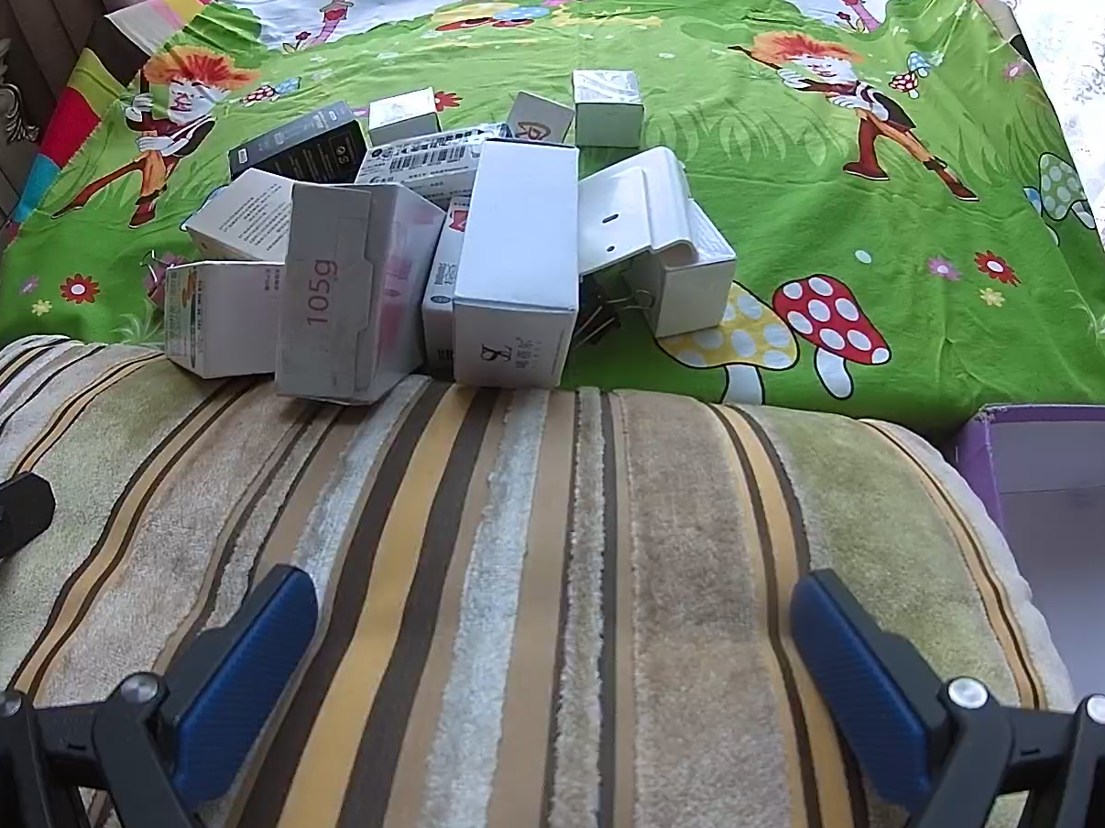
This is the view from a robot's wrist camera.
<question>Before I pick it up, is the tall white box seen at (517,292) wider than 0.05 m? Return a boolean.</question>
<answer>false</answer>
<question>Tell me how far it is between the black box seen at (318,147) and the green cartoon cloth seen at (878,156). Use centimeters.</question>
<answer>about 36.8 cm</answer>
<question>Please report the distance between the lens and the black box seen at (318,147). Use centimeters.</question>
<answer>about 28.9 cm</answer>
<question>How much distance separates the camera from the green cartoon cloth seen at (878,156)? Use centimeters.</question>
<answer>about 32.0 cm</answer>
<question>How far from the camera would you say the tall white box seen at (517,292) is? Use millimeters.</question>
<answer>about 156 mm</answer>
